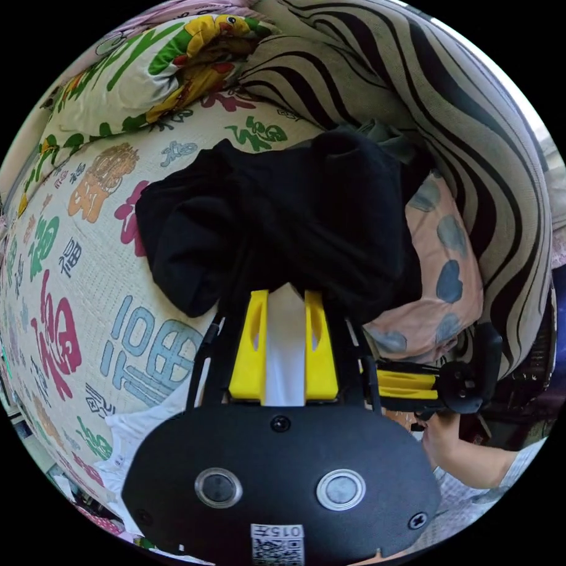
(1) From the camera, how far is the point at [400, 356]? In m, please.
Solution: 0.205 metres.
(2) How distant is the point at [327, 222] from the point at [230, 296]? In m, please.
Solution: 0.115 metres.
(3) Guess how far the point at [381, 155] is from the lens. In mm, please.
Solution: 94 millimetres.
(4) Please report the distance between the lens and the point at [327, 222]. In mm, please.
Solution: 116 millimetres.
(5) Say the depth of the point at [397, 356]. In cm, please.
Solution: 21.3 centimetres.
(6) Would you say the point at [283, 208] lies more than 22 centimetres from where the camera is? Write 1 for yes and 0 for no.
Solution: 0
